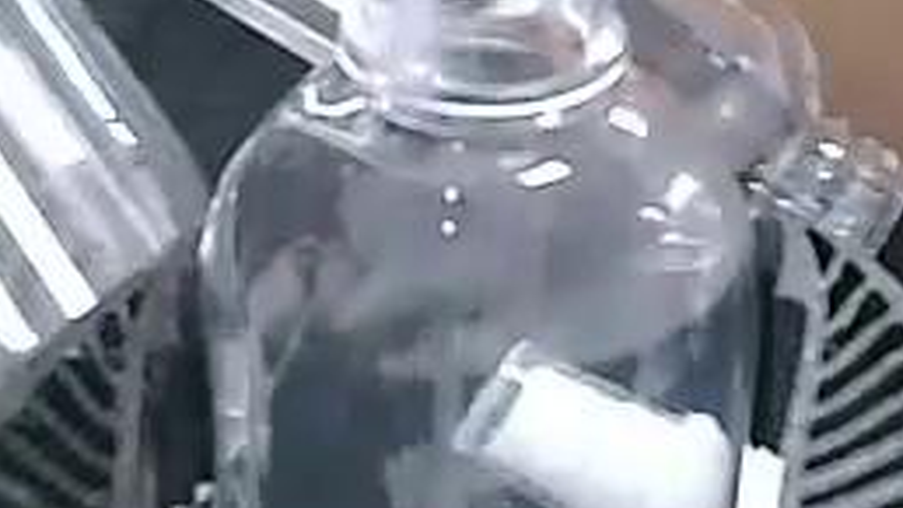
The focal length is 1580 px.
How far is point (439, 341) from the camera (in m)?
0.11
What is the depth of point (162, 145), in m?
0.19
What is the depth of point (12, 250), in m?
0.18
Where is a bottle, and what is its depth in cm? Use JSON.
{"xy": [484, 306], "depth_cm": 11.0}
